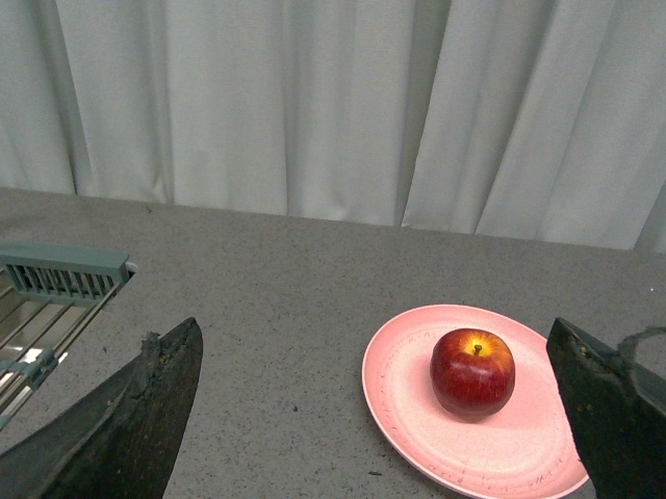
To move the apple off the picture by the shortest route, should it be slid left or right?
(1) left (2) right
2
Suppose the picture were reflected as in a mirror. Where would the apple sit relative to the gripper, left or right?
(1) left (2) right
1
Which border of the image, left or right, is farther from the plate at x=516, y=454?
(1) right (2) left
2
